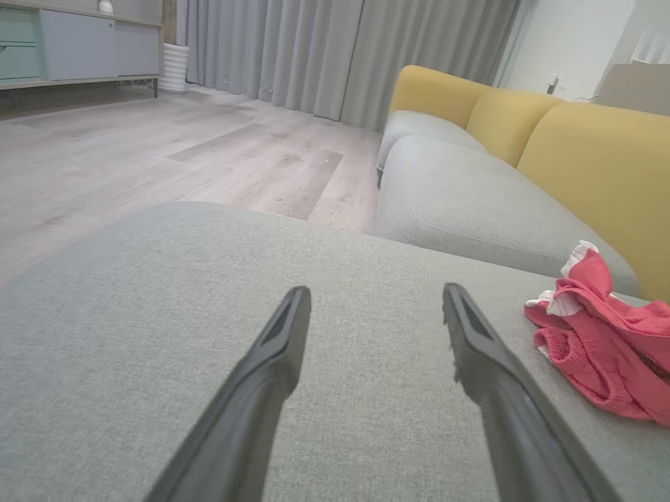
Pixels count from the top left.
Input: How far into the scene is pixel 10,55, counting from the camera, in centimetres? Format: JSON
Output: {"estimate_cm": 164}
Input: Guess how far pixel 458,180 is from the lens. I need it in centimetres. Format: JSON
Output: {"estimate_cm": 92}
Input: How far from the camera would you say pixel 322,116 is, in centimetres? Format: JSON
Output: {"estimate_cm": 376}
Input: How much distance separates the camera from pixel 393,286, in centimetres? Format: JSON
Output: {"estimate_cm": 36}
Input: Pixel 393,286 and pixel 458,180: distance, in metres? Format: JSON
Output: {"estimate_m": 0.66}
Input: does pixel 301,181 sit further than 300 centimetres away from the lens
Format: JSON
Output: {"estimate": false}
